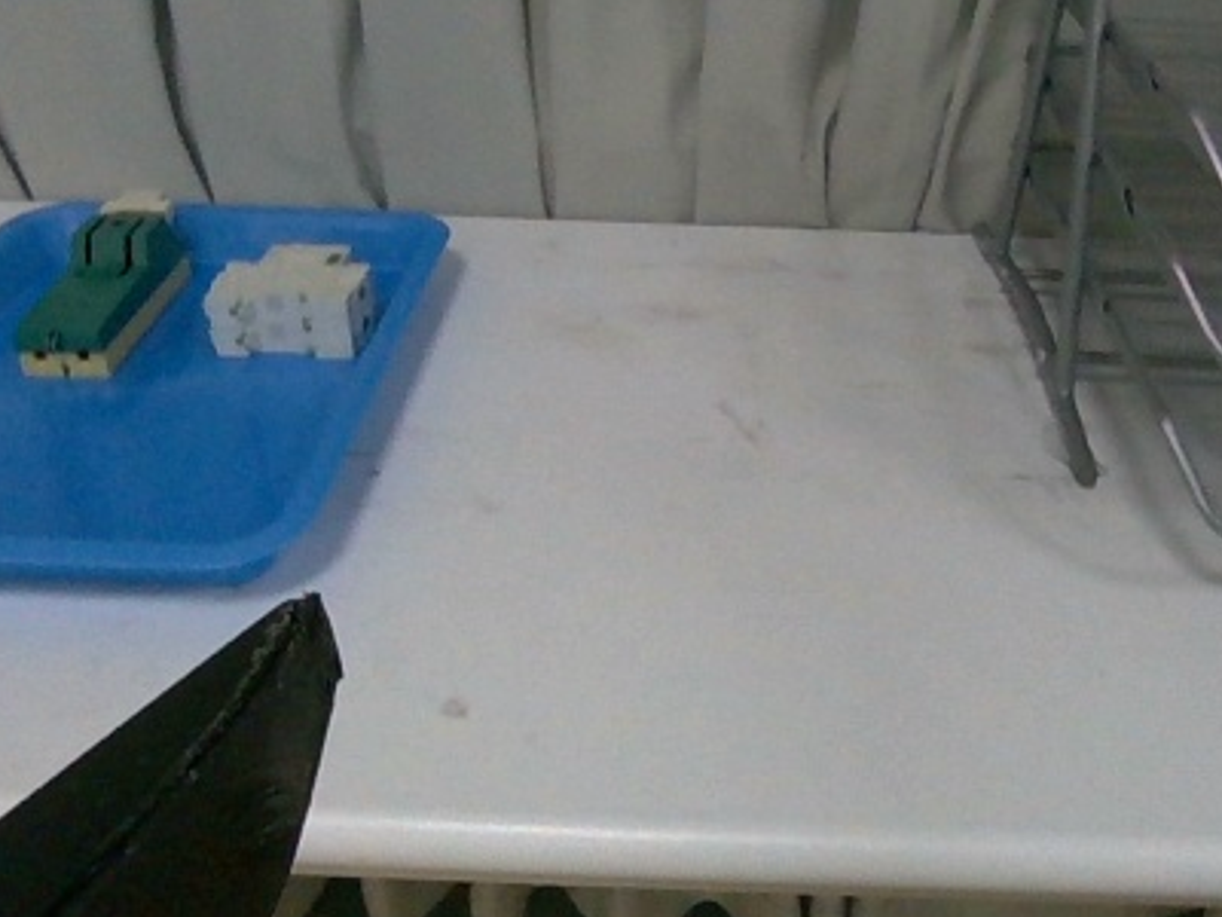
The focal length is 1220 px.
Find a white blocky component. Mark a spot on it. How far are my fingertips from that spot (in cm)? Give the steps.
Where the fingertips would meet: at (808, 611), depth: about 10.2 cm
White blocky component: at (307, 298), depth: about 62.7 cm
Ahead = object depth - fingertip depth = 62.7 - 10.2 = 52.5 cm
Right of the fingertips: about -21.2 cm
Down from the fingertips: about -5.0 cm
Total distance = sqrt(ahead^2 + right^2 + down^2) = sqrt(52.5^2 + (-21.2)^2 + (-5.0)^2) = 56.8 cm
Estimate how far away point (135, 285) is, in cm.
64.5
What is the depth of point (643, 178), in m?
0.79
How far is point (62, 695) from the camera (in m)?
0.44
